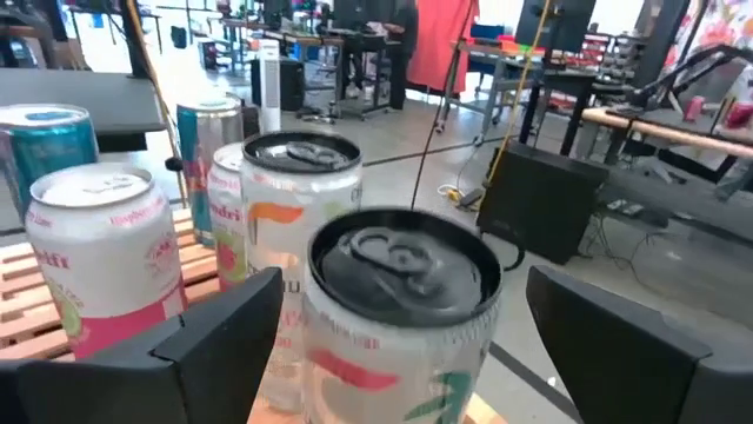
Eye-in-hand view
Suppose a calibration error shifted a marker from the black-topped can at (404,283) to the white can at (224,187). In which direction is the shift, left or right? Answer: Left.
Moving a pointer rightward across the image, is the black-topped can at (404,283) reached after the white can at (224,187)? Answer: Yes.
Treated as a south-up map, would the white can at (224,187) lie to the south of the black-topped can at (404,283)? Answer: Yes.
